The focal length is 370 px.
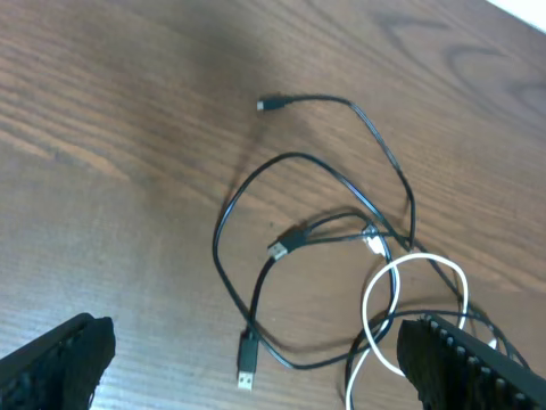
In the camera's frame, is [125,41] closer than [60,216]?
No

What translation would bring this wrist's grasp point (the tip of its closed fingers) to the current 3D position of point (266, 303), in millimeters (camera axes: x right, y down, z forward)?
(-1, 52, 229)

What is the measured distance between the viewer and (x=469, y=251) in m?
0.412

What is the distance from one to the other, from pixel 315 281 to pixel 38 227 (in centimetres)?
23.4

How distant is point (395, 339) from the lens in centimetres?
36.6

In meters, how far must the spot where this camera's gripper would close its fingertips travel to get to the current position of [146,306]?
0.222

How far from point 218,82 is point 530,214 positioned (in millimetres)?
399

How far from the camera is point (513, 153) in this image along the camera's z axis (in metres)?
0.457

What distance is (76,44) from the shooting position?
294 millimetres

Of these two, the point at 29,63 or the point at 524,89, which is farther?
the point at 524,89

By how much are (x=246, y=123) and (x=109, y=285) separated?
18.0 centimetres

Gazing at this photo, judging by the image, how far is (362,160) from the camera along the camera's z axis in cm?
37.8

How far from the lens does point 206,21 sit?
337 millimetres

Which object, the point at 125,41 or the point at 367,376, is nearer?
the point at 125,41

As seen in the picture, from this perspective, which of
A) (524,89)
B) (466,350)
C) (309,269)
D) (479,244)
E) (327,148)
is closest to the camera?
(466,350)

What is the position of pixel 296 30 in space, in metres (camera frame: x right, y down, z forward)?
(0.023, -0.175, 0.370)

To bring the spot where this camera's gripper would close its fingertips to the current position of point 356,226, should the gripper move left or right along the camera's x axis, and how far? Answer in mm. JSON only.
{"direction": "right", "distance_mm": 86}

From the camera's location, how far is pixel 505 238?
1.425 feet

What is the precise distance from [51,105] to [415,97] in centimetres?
35.9

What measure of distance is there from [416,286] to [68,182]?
337 mm

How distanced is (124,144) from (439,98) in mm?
344

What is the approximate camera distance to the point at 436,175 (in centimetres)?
41.0

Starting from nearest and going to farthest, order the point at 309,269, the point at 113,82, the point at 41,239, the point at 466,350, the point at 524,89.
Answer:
the point at 466,350
the point at 41,239
the point at 113,82
the point at 309,269
the point at 524,89

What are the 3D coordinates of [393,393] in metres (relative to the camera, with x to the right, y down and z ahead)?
(0.115, 0.181, 0.358)

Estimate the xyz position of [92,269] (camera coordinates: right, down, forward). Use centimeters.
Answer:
(-13.9, 4.9, 27.9)

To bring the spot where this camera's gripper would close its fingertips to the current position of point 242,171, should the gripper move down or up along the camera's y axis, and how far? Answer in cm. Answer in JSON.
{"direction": "up", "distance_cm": 6.4}

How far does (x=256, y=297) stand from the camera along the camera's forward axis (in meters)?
0.321
